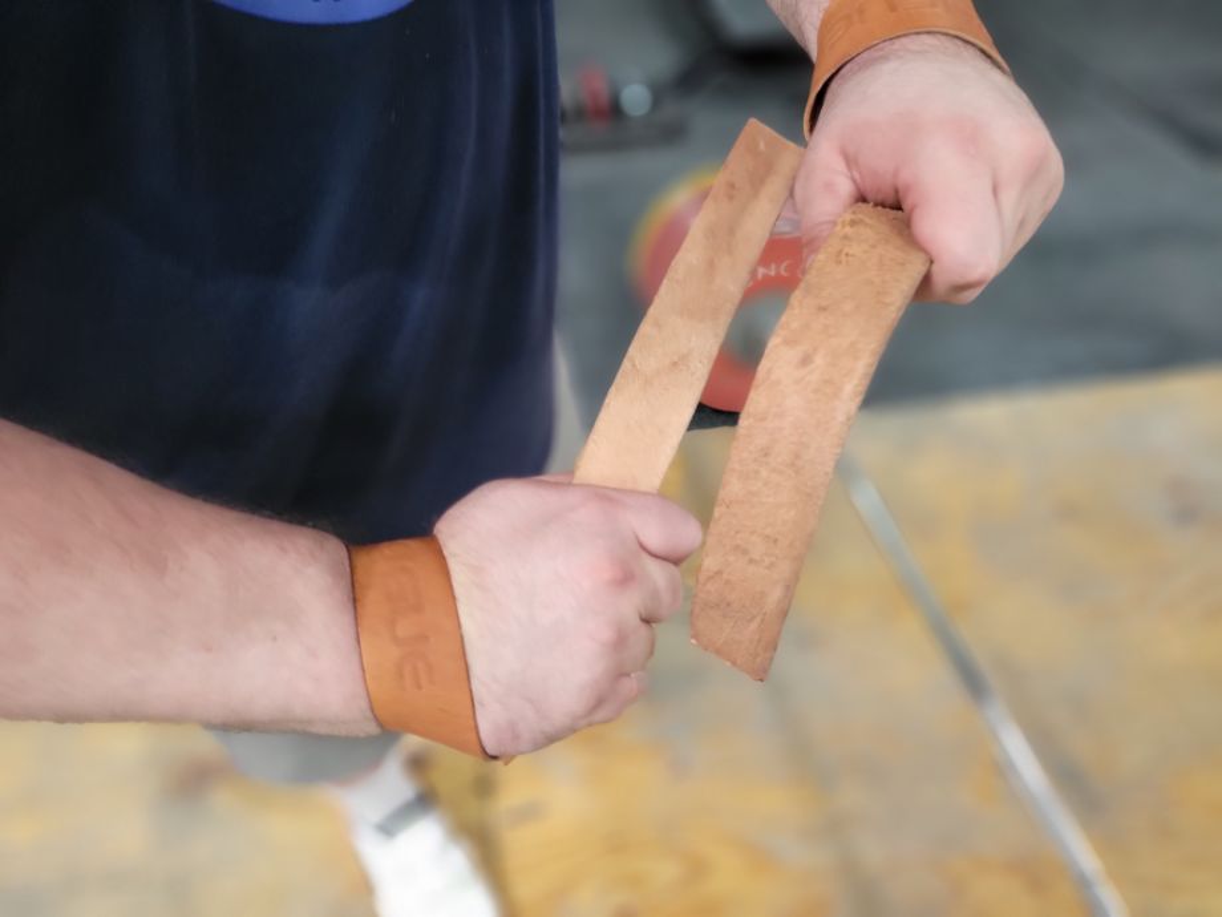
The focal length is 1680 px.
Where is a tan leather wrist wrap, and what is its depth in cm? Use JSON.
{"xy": [412, 643], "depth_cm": 58.0}
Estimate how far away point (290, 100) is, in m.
0.65
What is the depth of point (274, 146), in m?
0.65
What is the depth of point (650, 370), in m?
0.65
